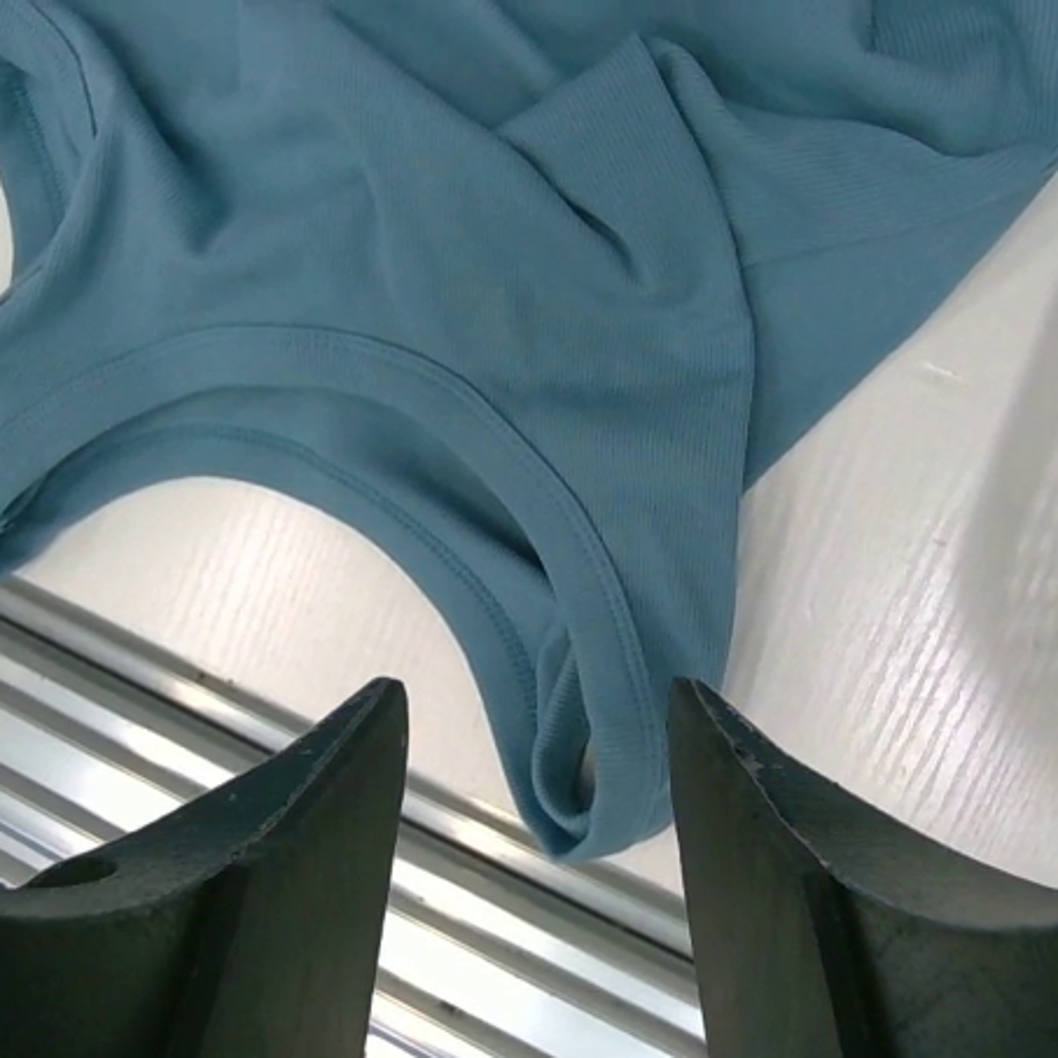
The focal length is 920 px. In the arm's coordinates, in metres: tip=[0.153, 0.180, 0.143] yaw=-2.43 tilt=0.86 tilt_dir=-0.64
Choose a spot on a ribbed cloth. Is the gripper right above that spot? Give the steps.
Ribbed cloth: at (493, 279)
Going straight down, the gripper lands at: (634, 623)
Gap right in the picture: about -0.039 m
Gap up in the picture: about 0.096 m
Picture right, in the arm's axes = (cos(yaw), sin(yaw)) = (cos(-2.43), sin(-2.43)) = (-0.757, -0.653)
Picture up, in the arm's axes = (-sin(yaw), cos(yaw)) = (0.653, -0.757)
Move = gap right * picture right + gap up * picture up = -0.039 * (-0.757, -0.653) + 0.096 * (0.653, -0.757) = (0.092, -0.047) m
Target = tip + move = (0.153, 0.180) + (0.092, -0.047) = (0.245, 0.133) m
Length of the move = sqrt(0.092^2 + (-0.047)^2) = 0.103 m
Lined up (within 0.02 m)? 0.103 >= 0.02, so no
